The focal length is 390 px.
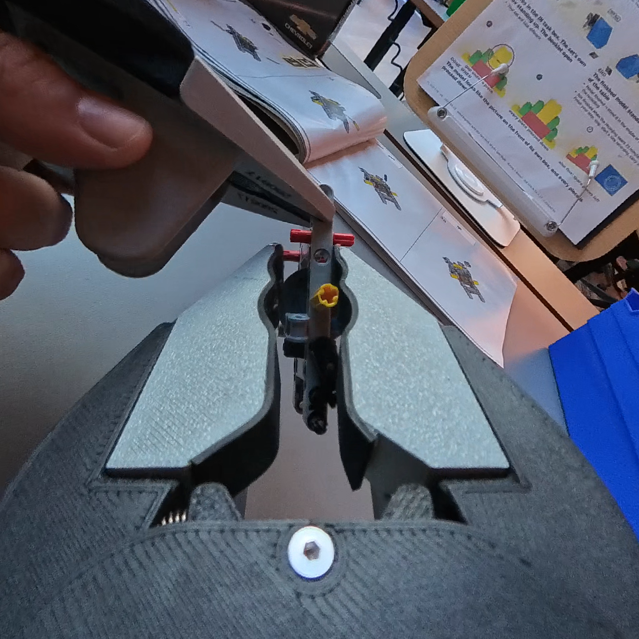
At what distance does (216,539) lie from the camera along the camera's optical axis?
5.3 centimetres

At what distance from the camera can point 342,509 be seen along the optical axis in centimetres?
20.9

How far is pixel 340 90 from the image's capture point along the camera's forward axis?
42.8 centimetres

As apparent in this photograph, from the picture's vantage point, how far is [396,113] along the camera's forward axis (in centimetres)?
60.4

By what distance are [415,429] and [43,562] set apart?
0.059 m

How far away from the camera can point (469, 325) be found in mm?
375

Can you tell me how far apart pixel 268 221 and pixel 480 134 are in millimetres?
329

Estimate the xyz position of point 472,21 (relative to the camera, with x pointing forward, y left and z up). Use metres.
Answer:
(0.437, -0.182, 0.357)

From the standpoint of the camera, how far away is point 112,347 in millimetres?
179

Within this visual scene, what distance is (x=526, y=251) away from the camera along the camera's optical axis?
60.9cm

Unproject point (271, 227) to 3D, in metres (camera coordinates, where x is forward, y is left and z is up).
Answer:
(0.286, 0.037, 0.071)

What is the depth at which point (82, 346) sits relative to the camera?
172 millimetres

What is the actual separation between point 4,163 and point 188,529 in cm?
11.0

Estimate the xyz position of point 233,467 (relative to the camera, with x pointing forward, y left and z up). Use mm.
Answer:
(71, 15, -26)

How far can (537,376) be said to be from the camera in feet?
1.347
